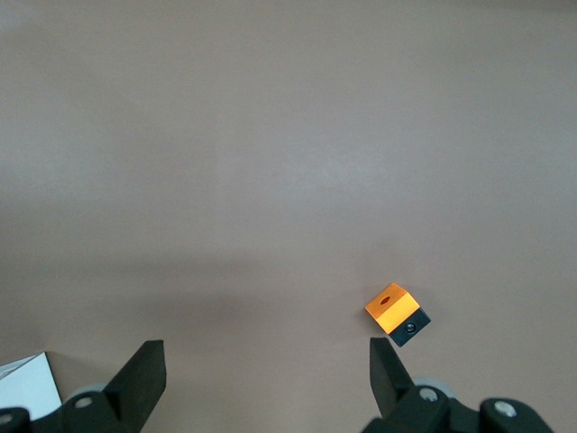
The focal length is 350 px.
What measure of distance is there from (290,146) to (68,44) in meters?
0.428

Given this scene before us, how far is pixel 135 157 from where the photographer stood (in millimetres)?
620

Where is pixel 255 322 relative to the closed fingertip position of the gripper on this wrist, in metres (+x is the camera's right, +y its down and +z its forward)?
(-0.054, 0.132, 0.477)

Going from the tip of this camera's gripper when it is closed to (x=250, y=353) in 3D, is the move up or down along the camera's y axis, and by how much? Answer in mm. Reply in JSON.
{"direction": "down", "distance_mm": 190}

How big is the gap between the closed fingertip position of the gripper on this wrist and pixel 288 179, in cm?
48.6

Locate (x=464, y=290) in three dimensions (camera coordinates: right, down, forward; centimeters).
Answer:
(32.8, 13.6, 65.3)

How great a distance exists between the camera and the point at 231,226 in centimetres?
63.2

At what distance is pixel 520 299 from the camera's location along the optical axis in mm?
658

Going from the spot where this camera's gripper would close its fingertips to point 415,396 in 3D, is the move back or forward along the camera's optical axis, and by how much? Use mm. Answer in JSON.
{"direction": "back", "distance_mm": 58}

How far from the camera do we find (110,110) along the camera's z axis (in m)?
0.615

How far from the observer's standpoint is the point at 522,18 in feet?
2.085

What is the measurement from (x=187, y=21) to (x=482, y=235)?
2.183 ft

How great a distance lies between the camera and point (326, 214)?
63.7cm

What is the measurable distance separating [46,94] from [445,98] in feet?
2.350

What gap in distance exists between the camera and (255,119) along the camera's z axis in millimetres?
625

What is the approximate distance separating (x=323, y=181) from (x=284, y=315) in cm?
25.5

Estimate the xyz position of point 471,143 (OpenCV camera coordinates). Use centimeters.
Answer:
(33.6, -13.7, 64.2)

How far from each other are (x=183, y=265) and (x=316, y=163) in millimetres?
304

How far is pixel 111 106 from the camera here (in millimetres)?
615

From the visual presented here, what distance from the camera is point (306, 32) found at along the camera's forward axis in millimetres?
622

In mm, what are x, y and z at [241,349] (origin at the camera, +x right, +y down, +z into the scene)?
(-91, 243, 642)

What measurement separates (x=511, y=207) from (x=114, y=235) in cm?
73.5
